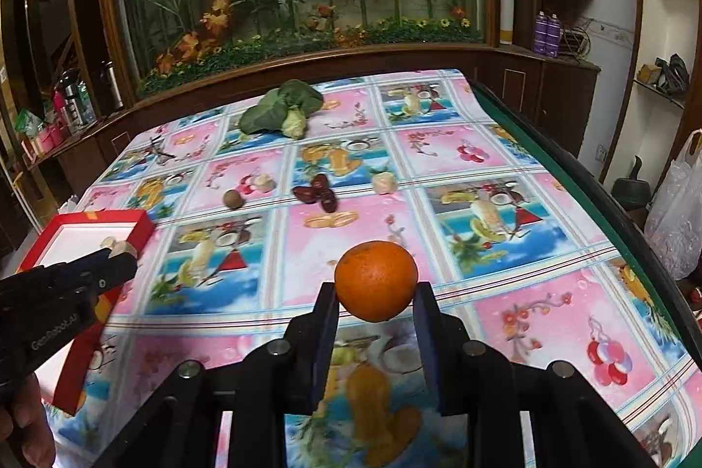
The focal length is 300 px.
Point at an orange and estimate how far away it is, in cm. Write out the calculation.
Location: (375, 276)
Edge pixels: (334, 281), (417, 281)
Span in the image = 417 - 334 = 83 px
Real span ≈ 3.2 cm
Distance = focal length × real span / span in the image = 300 × 3.2 / 83 = 11.6 cm
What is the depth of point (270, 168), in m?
0.367
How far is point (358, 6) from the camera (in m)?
1.045
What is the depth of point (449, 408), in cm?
6.3
